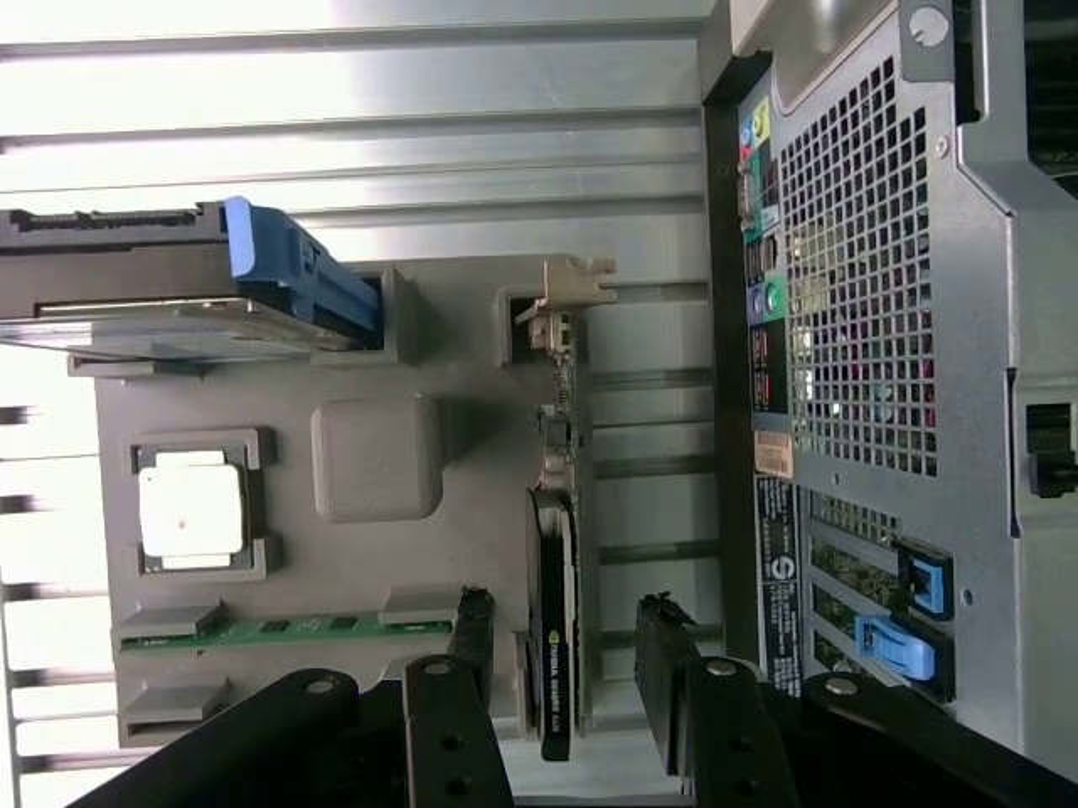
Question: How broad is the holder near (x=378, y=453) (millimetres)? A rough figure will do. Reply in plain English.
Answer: Something like 30 mm.

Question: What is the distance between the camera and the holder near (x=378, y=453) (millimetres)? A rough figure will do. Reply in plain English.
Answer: That's 155 mm.

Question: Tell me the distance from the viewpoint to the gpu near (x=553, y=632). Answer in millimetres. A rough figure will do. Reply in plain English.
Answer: Looks like 223 mm.

